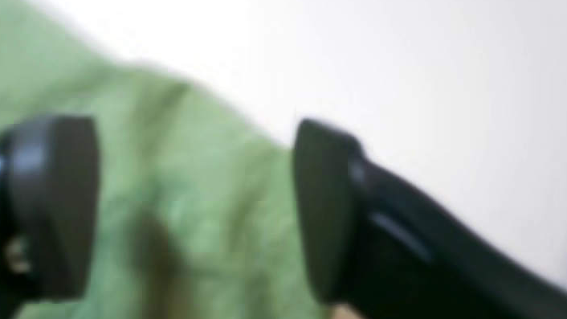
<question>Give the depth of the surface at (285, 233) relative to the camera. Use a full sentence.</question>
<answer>The distance from the camera to the surface at (285, 233) is 18 centimeters.</answer>
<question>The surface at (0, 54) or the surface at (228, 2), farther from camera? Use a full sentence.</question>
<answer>Checking the surface at (0, 54) against the surface at (228, 2), the farther from the camera turns out to be the surface at (228, 2).</answer>
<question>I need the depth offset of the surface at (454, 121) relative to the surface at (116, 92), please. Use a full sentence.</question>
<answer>The additional distance from the camera to the surface at (454, 121), beyond the surface at (116, 92), is 6 centimeters.</answer>
